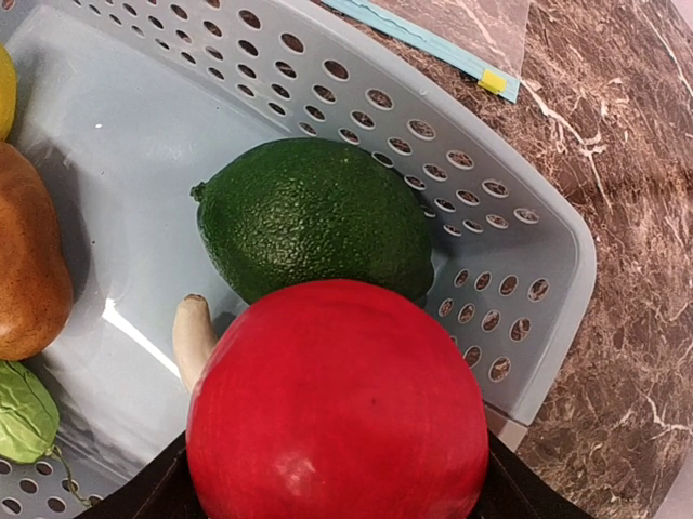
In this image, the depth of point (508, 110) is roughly 18.8cm.
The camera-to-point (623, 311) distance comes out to 21.4cm.
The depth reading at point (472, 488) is 6.4cm.
